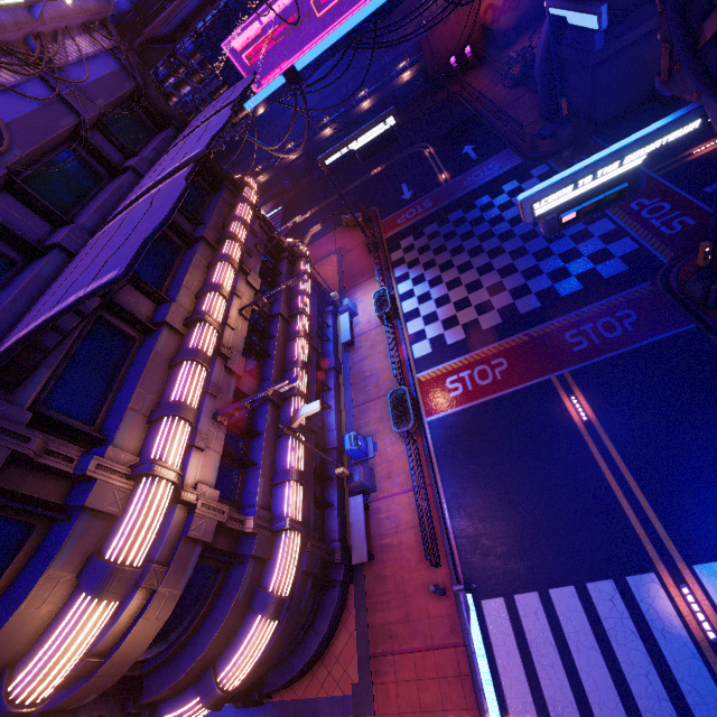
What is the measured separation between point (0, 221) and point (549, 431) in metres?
16.9

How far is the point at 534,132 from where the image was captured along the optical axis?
2462cm

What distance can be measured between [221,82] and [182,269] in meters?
13.9

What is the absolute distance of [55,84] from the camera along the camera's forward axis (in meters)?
9.88

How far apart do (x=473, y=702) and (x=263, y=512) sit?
792cm

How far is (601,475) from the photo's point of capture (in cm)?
1171

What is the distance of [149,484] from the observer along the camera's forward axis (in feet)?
25.0

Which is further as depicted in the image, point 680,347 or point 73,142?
point 680,347

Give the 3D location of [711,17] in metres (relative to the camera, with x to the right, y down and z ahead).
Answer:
(5.91, -5.70, 5.99)

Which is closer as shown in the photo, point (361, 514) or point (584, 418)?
point (584, 418)

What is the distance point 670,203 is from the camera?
16.2 m

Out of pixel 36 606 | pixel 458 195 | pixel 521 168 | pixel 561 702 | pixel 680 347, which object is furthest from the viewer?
pixel 458 195

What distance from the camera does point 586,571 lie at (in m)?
10.5

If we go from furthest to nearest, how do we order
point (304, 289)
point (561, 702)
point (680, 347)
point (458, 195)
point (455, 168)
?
point (455, 168)
point (458, 195)
point (304, 289)
point (680, 347)
point (561, 702)

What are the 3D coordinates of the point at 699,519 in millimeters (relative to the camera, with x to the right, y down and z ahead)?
(9486, 4470, 9969)

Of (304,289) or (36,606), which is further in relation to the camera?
(304,289)

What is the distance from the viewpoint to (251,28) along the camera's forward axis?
17.4 m

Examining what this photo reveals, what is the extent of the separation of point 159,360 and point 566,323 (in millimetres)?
15587

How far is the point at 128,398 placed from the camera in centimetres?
888

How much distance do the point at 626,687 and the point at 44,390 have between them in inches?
609

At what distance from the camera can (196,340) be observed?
34.6 ft

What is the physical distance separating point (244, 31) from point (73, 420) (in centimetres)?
1978

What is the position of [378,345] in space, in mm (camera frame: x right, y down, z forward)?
(1118, -734, 20438)
